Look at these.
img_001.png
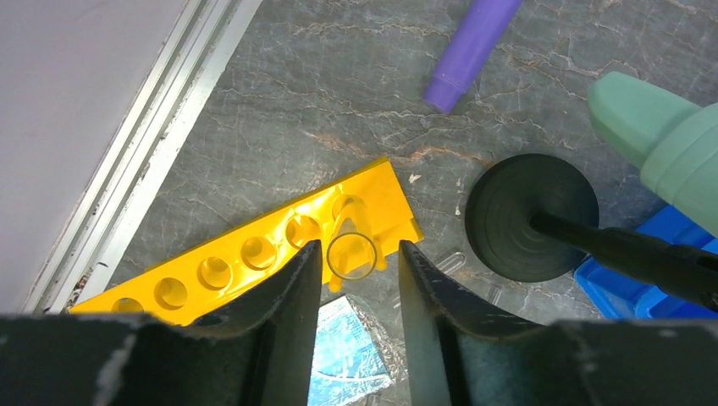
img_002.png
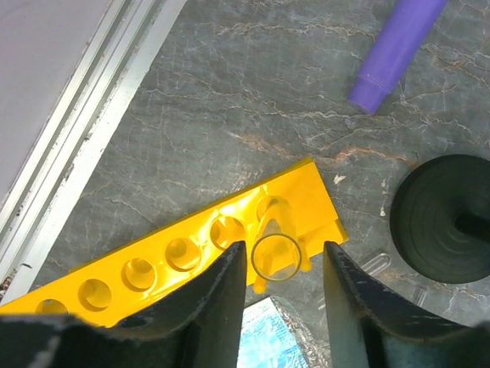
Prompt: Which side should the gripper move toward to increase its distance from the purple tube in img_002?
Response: left

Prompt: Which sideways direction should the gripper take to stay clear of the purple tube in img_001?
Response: left

